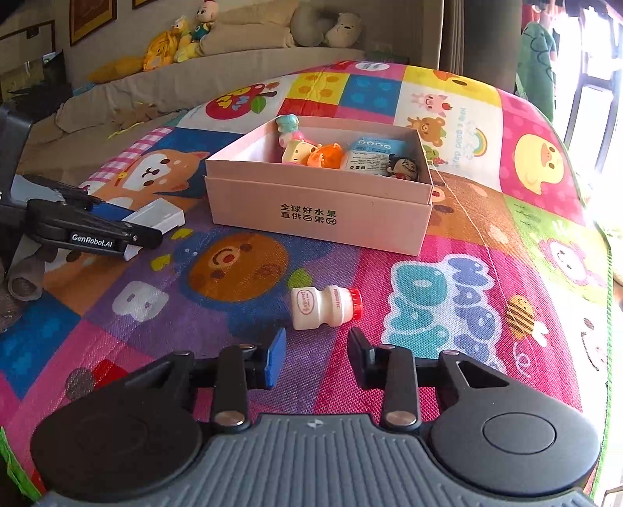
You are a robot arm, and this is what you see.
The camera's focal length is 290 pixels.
The nearer to the camera, of the surface at (339, 334) and the surface at (198, 68), is the surface at (339, 334).
For the surface at (546, 258) versus the surface at (68, 263), the deeper object is the surface at (546, 258).
The surface at (544, 240) and the surface at (68, 263) are 60.3 cm apart.
The estimated depth of the surface at (419, 266) from the camera is 23.5 cm.
As far as I can tell, the surface at (544, 240) is 31.6 cm from the camera.
The surface at (312, 36) is at a depth of 96.1 cm.
The real-world distance between the surface at (312, 36) and the surface at (198, 68) is approximately 56.9 cm.
The surface at (419, 266) lies at a distance from the surface at (546, 258) of about 21.6 cm.
